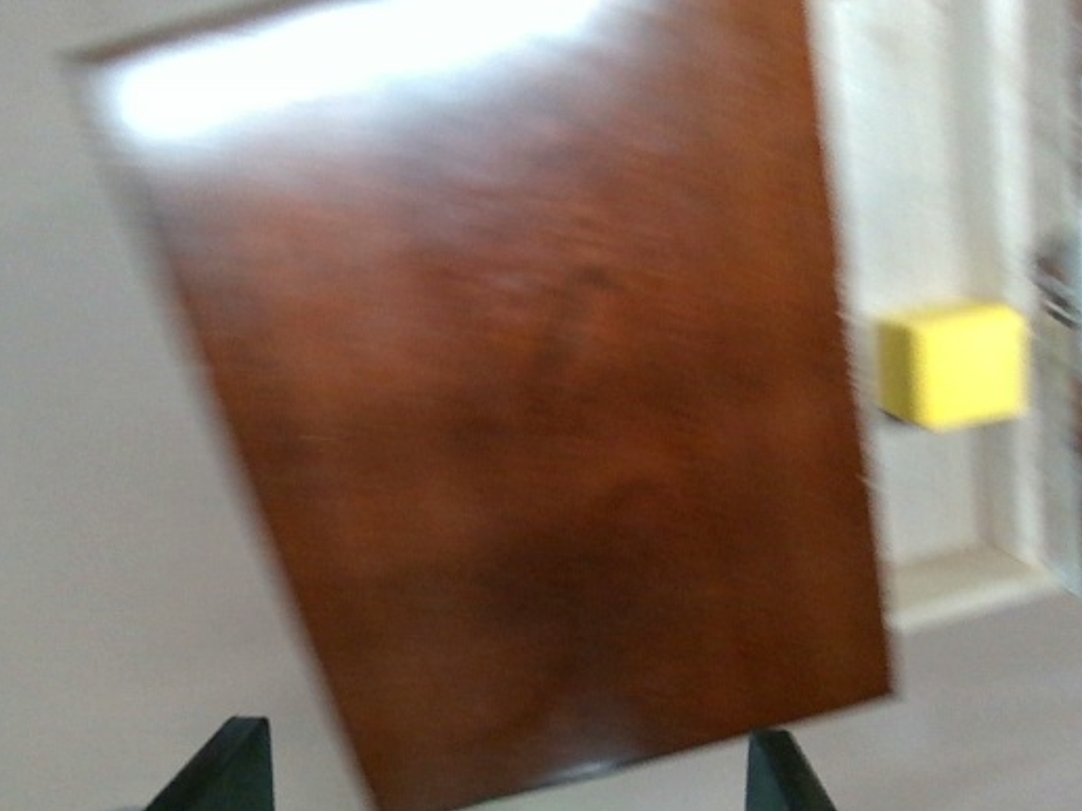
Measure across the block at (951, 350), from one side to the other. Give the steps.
True size: about 6.1 cm
Edge pixels: (948, 304), (957, 429)
Size in the image = sqrt((957 - 948)^2 + (429 - 304)^2) = 125 px
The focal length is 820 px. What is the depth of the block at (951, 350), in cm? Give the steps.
Distance = focal length * true size / size in the image = 820 * 6.1 / 125 = 40.0 cm
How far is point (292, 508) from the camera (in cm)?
33.2
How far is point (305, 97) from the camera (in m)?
0.283
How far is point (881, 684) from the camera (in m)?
0.376
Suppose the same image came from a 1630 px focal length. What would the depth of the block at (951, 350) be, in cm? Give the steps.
Distance = focal length * true size / size in the image = 1630 * 6.1 / 125 = 79.5 cm
